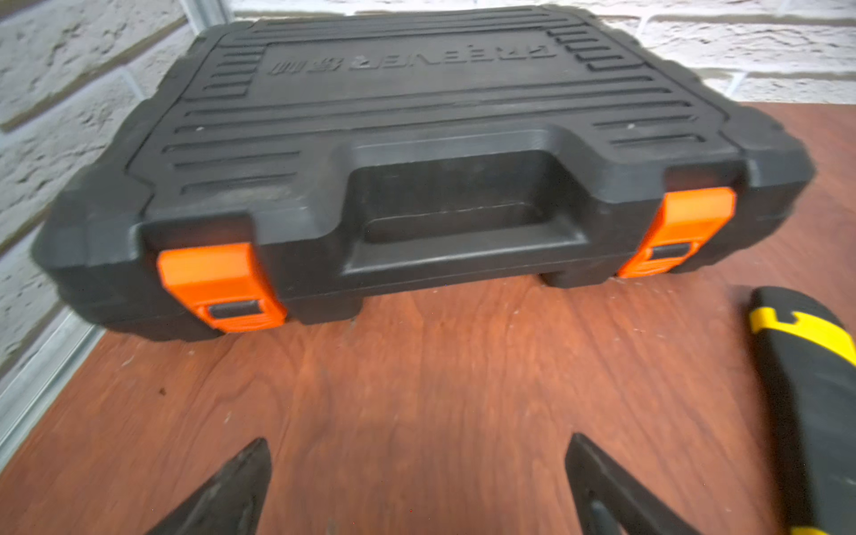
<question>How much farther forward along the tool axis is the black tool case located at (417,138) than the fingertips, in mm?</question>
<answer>103 millimeters</answer>
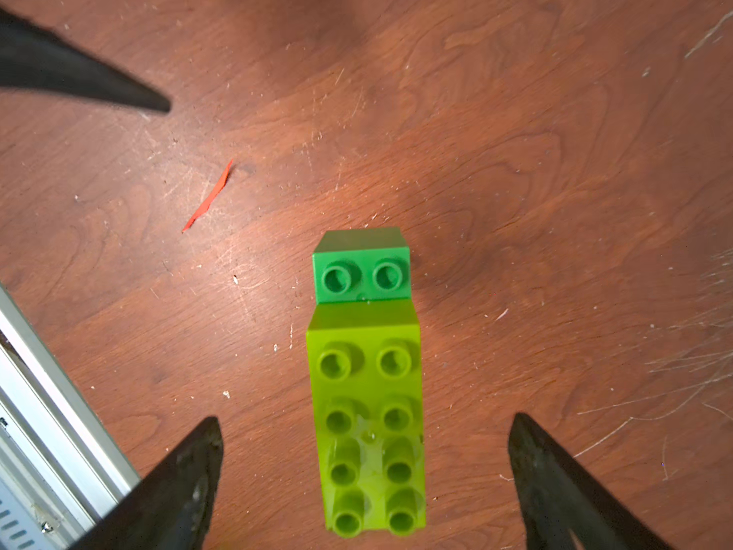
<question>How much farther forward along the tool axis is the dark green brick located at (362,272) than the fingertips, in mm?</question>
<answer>33 millimeters</answer>
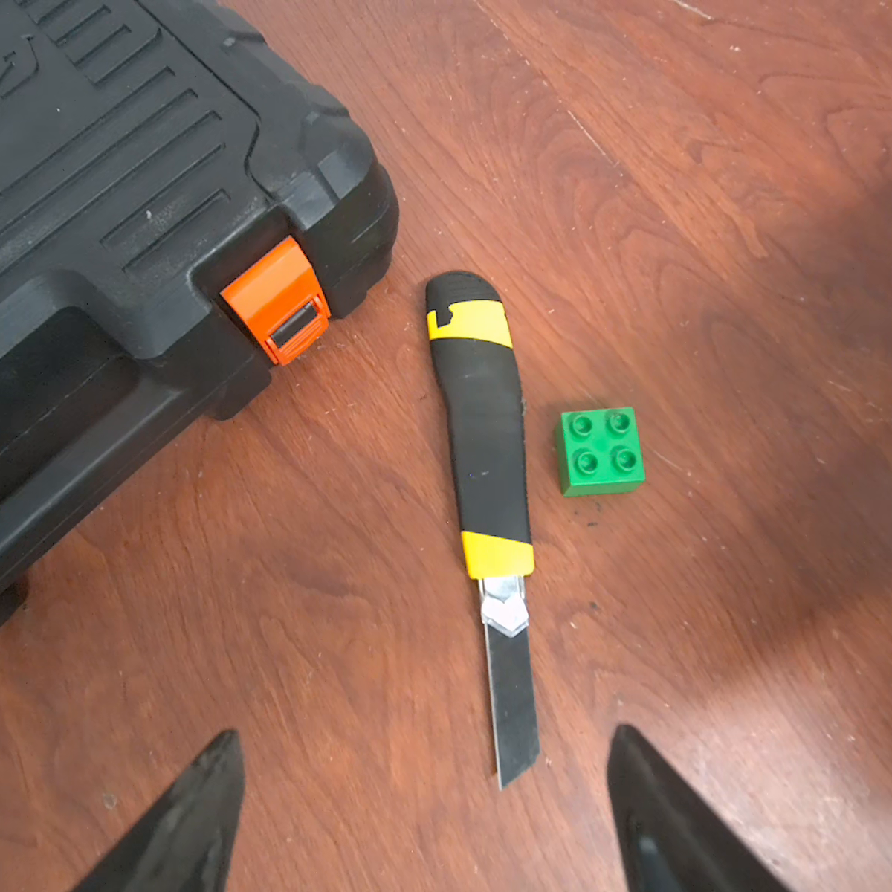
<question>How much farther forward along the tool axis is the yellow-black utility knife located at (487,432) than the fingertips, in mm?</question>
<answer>145 millimeters</answer>
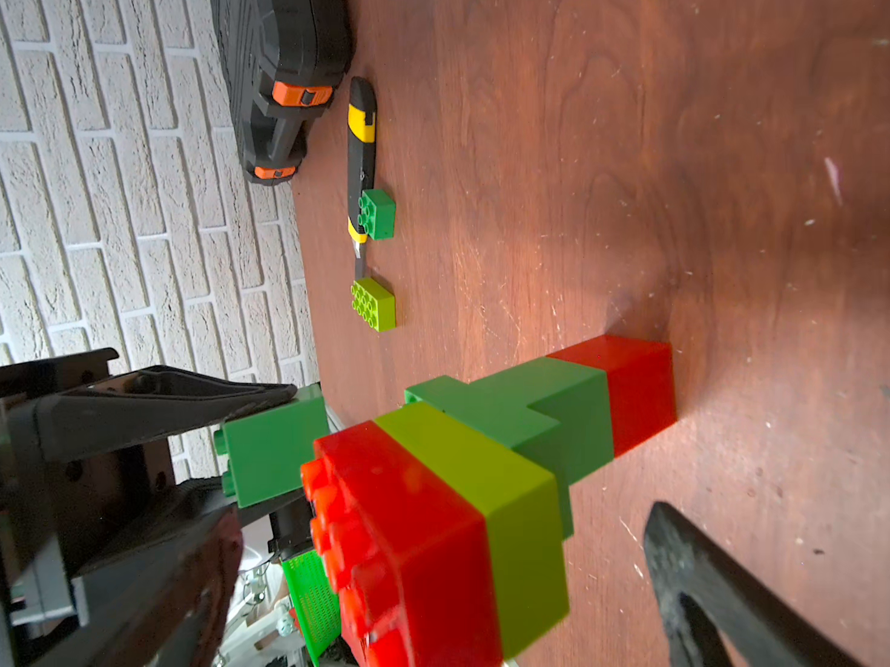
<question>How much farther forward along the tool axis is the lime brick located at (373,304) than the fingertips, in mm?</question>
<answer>281 millimeters</answer>
